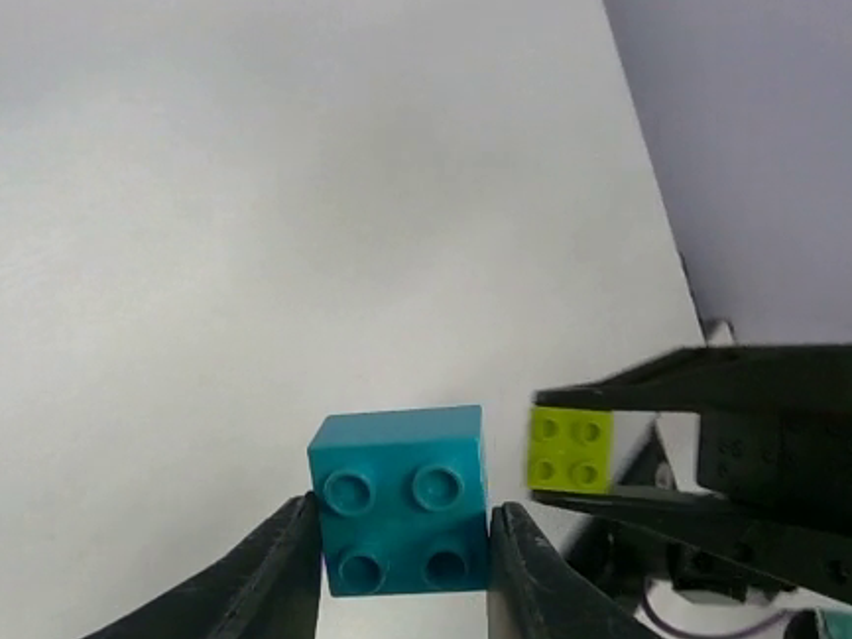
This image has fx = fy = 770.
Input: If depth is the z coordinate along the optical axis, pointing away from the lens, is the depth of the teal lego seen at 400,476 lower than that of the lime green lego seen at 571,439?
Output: Yes
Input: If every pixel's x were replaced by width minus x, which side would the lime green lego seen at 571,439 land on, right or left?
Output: Left
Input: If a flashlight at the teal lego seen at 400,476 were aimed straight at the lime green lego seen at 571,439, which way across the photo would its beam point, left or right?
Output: Right
